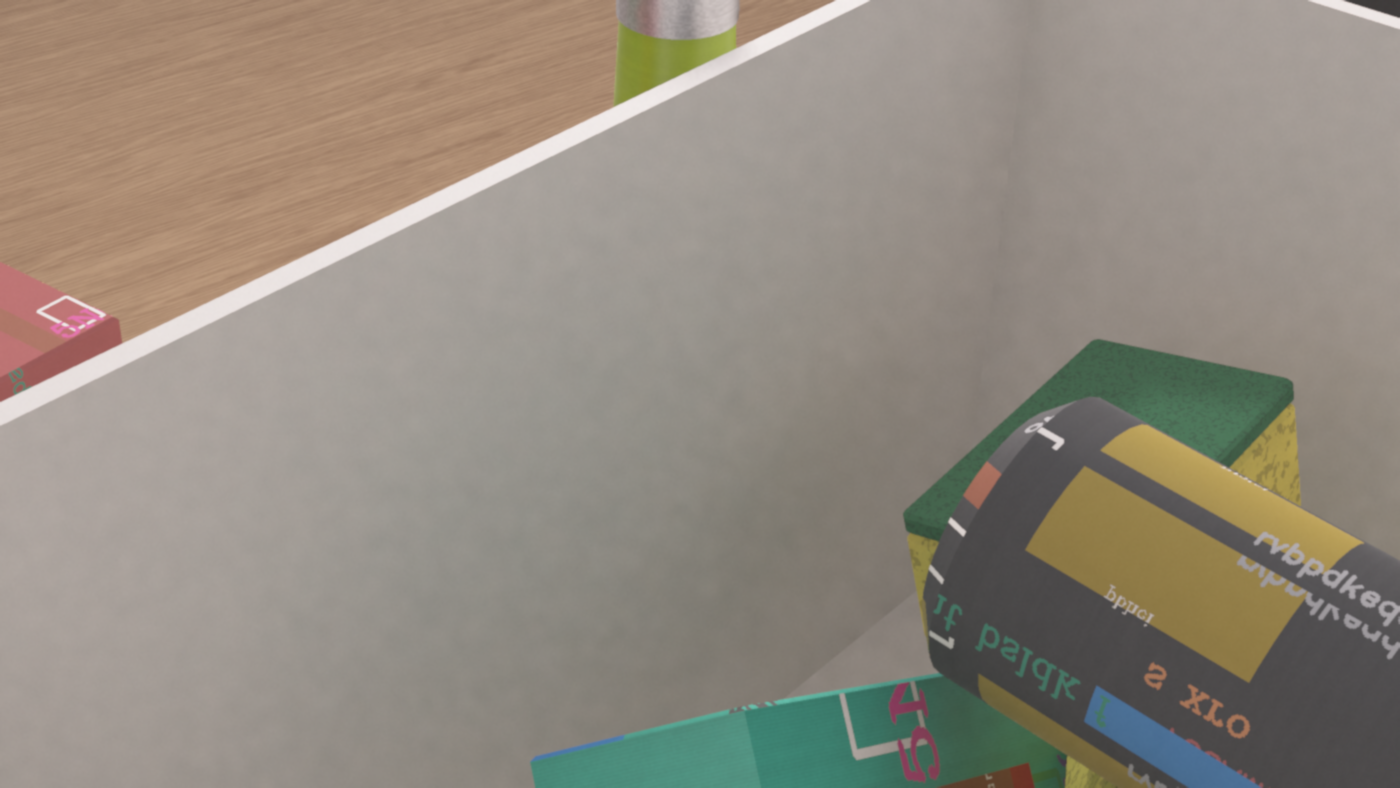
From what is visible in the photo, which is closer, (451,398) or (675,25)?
(451,398)

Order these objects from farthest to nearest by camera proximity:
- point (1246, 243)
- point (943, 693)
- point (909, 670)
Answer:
point (909, 670) → point (1246, 243) → point (943, 693)

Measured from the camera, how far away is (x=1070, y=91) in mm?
568

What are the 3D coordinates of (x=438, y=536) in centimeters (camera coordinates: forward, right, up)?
(45.2, -5.7, -3.1)

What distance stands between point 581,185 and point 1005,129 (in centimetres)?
18.1

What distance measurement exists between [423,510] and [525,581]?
4.8 cm

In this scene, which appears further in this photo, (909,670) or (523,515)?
(909,670)

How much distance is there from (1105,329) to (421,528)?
0.770 feet

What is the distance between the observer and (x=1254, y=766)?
34.6 centimetres

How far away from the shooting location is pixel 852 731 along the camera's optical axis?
379 millimetres

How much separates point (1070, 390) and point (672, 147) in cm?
13.1

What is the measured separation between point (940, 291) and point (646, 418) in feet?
0.419

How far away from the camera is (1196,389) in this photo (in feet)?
1.693

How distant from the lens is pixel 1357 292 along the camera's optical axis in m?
0.535

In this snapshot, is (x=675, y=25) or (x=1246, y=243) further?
(x=1246, y=243)

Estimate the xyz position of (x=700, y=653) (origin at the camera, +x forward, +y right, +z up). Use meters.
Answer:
(0.564, 0.000, -0.070)

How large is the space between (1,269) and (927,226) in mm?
249

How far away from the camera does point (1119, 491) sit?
0.367 m

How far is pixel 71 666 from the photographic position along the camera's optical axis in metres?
0.381

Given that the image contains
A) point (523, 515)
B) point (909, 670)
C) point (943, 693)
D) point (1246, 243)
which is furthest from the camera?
point (909, 670)

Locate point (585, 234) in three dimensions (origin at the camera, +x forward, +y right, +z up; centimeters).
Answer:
(45.0, -2.5, 3.5)

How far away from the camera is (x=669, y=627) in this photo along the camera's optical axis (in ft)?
1.791

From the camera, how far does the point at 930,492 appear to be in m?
0.500
